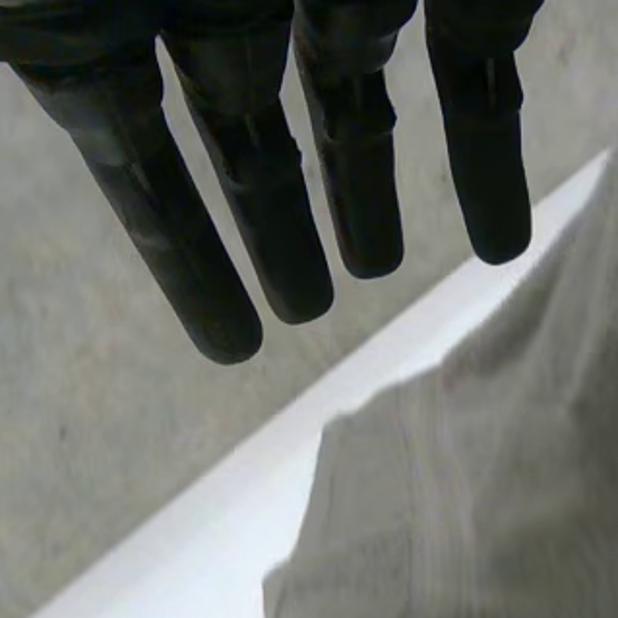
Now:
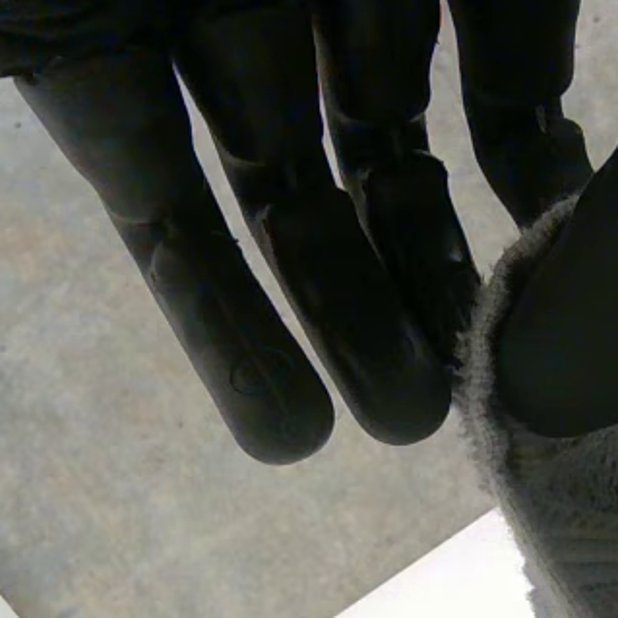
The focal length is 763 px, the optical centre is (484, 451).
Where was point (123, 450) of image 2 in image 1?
out of view
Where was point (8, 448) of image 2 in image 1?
out of view
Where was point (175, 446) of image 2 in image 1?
out of view
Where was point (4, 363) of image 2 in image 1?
out of view
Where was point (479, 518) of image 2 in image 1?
[160, 510]
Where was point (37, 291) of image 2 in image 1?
out of view
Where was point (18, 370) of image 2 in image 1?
out of view
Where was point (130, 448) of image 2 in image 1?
out of view
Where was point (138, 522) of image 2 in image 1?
out of view
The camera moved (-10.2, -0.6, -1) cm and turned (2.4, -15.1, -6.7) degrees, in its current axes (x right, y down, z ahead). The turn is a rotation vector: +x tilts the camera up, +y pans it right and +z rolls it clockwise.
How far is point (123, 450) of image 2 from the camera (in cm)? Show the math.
Same point in image 1: out of view, so can't triangulate
Depth by eye ~ 64.6 cm
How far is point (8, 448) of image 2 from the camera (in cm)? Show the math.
Same point in image 1: out of view, so can't triangulate
Depth by eye ~ 62.6 cm
